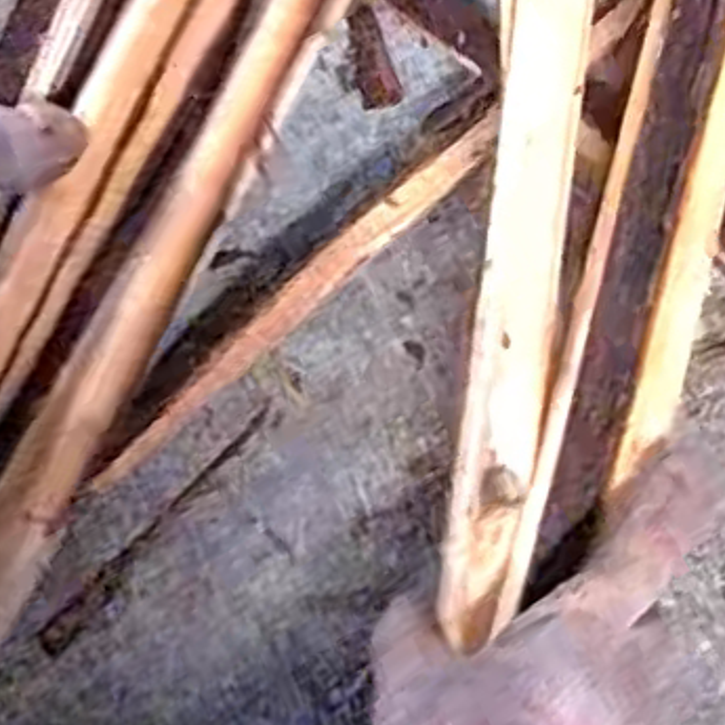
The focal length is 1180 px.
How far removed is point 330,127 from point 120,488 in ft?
0.51

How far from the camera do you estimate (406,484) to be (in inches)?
17.71

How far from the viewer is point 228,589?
1.483 ft

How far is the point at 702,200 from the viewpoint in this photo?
388 millimetres

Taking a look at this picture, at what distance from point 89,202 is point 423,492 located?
158 millimetres

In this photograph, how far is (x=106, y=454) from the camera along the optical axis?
0.45 metres

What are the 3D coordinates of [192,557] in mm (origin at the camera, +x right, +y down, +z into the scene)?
(-59, 68, 454)

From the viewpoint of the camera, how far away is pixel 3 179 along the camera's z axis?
0.40 metres

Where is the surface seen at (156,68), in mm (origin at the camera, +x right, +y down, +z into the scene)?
(-72, -104, 418)

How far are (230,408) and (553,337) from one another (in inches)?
5.21

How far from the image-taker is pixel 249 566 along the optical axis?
45.1 centimetres

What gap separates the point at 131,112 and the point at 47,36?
37mm

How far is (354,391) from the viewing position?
0.46m

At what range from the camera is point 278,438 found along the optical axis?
457mm

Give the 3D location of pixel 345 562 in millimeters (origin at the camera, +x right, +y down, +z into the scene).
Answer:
(-5, 70, 448)

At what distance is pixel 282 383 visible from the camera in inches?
18.05
